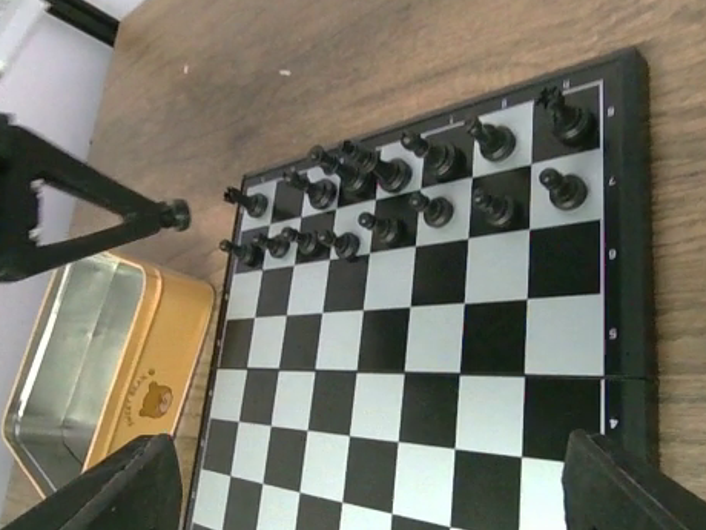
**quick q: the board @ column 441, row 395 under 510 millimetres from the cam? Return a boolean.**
true

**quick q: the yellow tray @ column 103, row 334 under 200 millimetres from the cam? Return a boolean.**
false

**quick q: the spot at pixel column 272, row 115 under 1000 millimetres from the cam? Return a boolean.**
true

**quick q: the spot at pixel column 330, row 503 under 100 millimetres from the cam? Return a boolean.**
false

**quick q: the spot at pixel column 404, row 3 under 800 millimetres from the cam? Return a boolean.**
true

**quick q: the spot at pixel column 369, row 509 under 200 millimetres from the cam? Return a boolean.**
false

